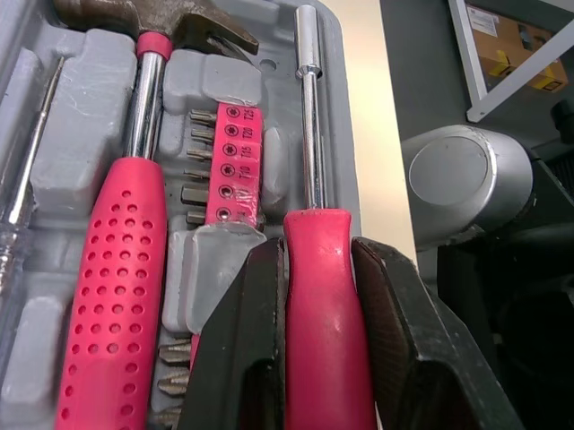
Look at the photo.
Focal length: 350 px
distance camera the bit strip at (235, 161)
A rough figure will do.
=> 11 cm
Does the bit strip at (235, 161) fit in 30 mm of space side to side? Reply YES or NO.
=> YES
